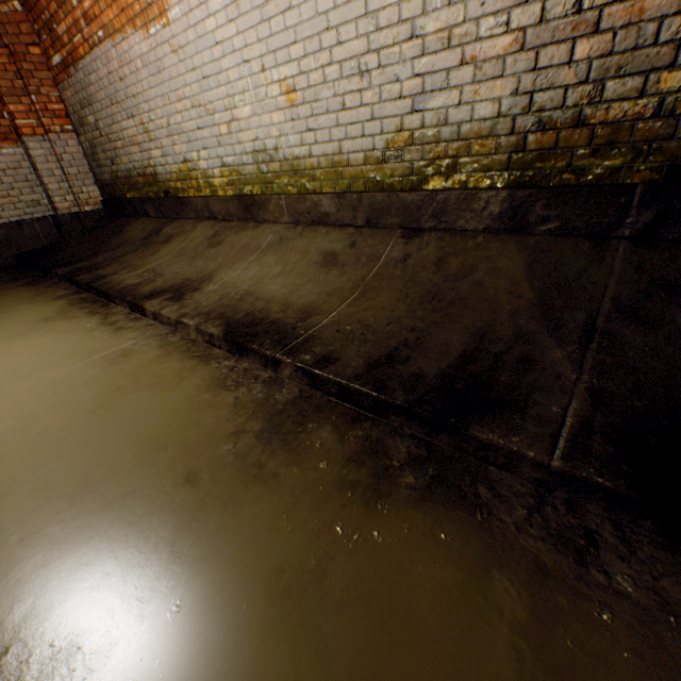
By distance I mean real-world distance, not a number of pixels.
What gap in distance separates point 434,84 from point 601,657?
2593 millimetres

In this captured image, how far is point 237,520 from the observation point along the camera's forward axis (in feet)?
3.60

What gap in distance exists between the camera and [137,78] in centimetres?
380

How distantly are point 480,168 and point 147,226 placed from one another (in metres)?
4.25

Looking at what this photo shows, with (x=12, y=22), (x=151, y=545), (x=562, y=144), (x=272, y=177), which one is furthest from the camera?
(x=12, y=22)

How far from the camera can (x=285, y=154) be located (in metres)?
3.00

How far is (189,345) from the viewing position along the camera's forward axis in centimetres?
223

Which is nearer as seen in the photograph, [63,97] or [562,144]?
[562,144]

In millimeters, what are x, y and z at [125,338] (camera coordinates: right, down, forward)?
(-1536, -11, 2428)

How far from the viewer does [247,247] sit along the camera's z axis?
3156mm

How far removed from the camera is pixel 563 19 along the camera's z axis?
161 cm

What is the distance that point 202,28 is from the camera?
294 centimetres

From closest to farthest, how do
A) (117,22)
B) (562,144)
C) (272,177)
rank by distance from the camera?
(562,144)
(272,177)
(117,22)

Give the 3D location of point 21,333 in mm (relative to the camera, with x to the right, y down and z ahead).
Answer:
(-2545, -55, 2719)

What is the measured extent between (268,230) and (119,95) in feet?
9.91

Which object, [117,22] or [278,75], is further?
[117,22]

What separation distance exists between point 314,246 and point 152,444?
72.7 inches

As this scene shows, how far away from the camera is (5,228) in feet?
17.0

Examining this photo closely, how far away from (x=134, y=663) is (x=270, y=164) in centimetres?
336

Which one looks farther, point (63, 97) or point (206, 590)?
point (63, 97)

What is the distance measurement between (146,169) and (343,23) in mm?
3524

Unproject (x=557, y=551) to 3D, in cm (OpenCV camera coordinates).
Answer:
(59, 57, 92)

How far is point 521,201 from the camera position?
1954mm
